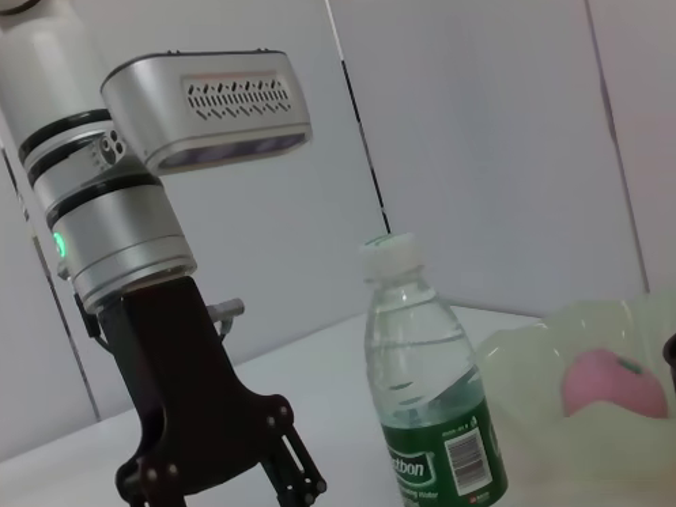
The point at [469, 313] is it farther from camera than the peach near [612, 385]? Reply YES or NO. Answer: YES
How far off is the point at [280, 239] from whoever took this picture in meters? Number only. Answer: 1.014
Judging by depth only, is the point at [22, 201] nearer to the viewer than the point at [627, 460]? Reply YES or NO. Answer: NO
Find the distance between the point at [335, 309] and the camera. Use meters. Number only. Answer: 1.051
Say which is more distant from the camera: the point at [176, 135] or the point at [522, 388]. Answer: point at [522, 388]
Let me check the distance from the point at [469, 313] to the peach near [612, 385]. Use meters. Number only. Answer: 0.402
